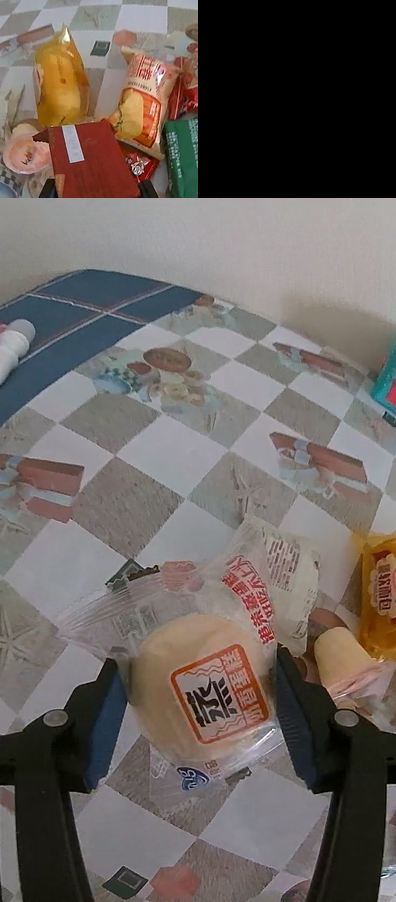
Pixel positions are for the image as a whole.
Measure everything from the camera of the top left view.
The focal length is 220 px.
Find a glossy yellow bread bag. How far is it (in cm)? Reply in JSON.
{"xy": [62, 84], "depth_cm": 18.6}
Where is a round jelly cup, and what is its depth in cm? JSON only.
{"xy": [24, 157], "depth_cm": 18.7}
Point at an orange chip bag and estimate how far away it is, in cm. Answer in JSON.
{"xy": [143, 104], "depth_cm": 16.9}
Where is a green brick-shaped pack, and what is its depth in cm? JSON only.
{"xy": [195, 161], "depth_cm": 15.4}
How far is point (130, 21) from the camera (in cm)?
26.1
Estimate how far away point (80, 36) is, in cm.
26.6
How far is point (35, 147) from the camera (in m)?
0.186
